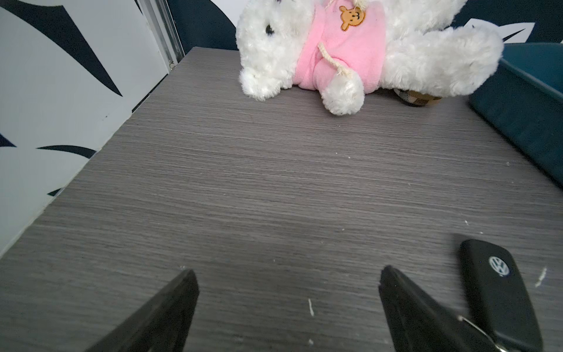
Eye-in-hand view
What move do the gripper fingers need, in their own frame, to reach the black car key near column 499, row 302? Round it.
0.15m right, then 0.05m down, then 0.02m forward
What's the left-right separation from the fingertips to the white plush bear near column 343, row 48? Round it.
0.07m right
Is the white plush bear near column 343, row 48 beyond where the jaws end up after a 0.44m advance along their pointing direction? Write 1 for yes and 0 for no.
0
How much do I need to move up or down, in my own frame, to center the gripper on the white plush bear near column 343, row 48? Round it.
0.10m up
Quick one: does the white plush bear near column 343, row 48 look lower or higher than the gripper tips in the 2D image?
higher
